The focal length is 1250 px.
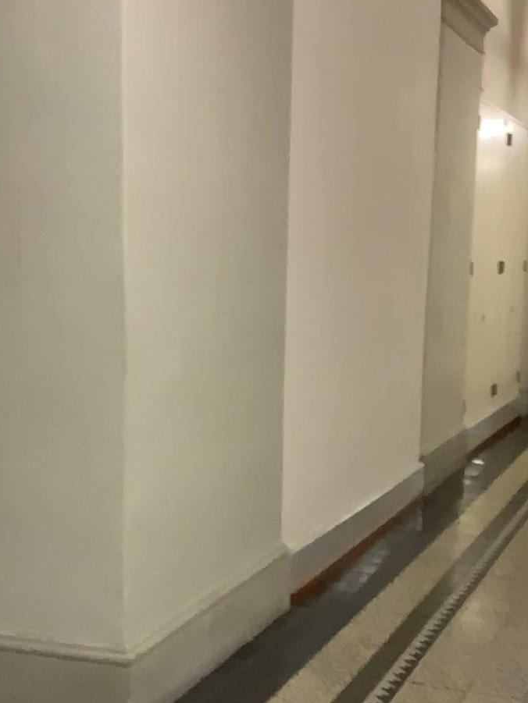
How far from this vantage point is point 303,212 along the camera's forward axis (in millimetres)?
4868

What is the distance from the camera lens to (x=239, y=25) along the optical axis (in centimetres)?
442

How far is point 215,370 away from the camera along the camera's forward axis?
437cm

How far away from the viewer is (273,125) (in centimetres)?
471

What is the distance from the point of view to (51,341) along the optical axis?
12.4 ft

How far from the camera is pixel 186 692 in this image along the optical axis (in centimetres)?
416

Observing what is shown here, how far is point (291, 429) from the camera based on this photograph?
492 cm

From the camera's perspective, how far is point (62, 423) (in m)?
3.79

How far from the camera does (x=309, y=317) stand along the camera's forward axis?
4.99 metres

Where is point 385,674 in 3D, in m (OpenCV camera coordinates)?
(0.43, 1.16, 4.40)
